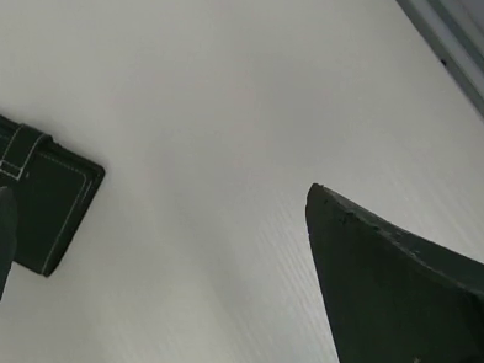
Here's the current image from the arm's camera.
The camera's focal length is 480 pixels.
1. Before grasping the metal frame rail located at (446,17), should you move the gripper right?
Options: No | Yes
Yes
2. Ignoring left-right and up-down, how far ahead of the fingers along the gripper's axis is the metal frame rail located at (446,17)?
Options: 20 centimeters | 2 centimeters | 5 centimeters | 10 centimeters
20 centimeters
